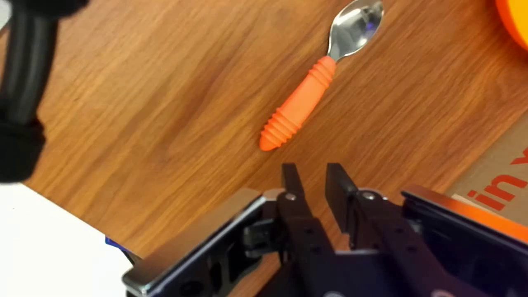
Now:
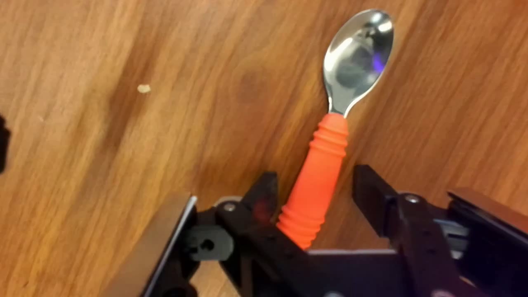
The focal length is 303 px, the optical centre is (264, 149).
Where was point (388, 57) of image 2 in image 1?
[373, 34]
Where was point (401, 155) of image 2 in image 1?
[361, 106]
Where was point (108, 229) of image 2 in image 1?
[150, 81]
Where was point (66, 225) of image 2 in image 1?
[121, 66]
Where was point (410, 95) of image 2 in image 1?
[378, 67]
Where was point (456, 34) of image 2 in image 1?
[418, 38]
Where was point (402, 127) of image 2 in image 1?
[367, 87]
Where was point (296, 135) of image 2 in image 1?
[300, 64]
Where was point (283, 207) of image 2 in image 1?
[277, 108]
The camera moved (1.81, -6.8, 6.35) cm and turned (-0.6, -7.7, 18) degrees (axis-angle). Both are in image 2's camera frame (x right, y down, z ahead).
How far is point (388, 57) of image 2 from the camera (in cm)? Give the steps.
In image 1: (373, 34)
Lens distortion: small
Corrected for the turn = (373, 34) rotated by (0.6, 7.7, -18) degrees = (377, -12)
Shift in y = -12 − 57 = -69 px
Pixels from centre = -12 − 149 = -161 px
Depth = (focal length × move down − pixels from centre × move ahead) ÷ shift = (303 × (-6.8) − (-161) × 6.35) ÷ (-69) = (-2060.4 − (-1022.35)) ÷ (-69) = -1038.05 ÷ (-69) = 15.0 cm
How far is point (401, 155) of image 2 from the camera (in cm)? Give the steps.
In image 1: (361, 106)
Lens distortion: small
Corrected for the turn = (361, 106) rotated by (0.6, 7.7, -18) degrees = (388, 65)
Shift in y = 65 − 155 = -90 px
Pixels from centre = 65 − 149 = -84 px
Depth = (focal length × move down − pixels from centre × move ahead) ÷ shift = (303 × (-6.8) − (-84) × 6.35) ÷ (-90) = (-2060.4 − (-533.4)) ÷ (-90) = -1527 ÷ (-90) = 17.0 cm
